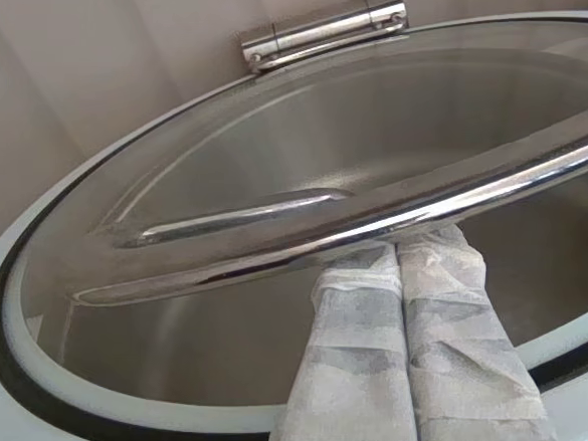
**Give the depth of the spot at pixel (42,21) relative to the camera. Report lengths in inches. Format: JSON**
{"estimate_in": 16.6}

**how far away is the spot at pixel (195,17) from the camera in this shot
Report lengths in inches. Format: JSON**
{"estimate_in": 17.9}

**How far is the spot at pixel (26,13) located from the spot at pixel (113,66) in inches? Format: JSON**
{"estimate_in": 2.3}

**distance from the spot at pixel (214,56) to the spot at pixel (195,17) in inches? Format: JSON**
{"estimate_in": 1.2}

